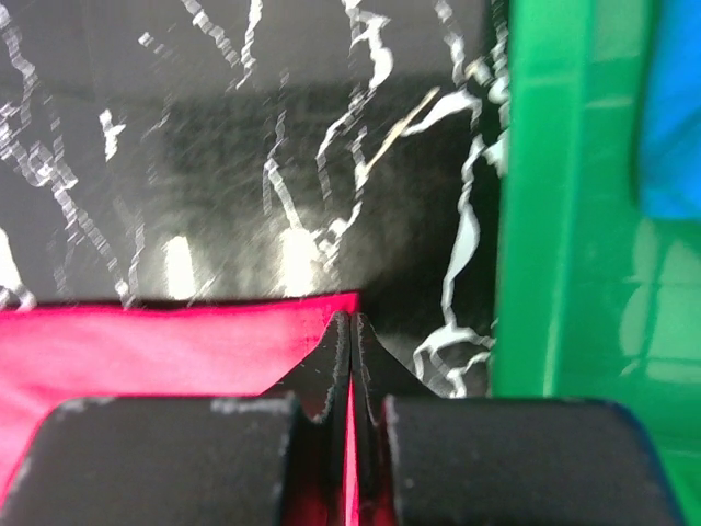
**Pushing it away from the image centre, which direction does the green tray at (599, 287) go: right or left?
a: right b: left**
a

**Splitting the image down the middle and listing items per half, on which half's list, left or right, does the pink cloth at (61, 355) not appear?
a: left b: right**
b

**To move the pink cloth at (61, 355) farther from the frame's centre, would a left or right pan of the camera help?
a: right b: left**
a

